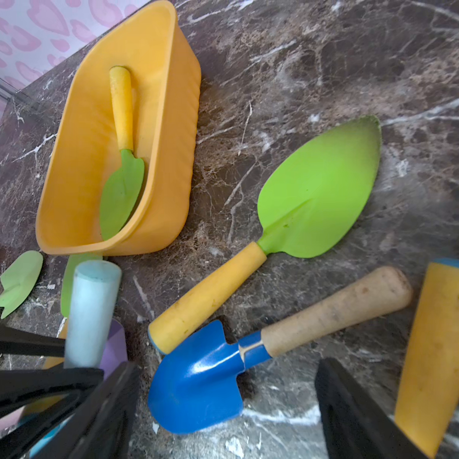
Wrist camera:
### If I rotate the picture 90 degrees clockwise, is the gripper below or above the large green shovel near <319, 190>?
above

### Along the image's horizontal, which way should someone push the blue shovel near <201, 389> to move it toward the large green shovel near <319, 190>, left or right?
right

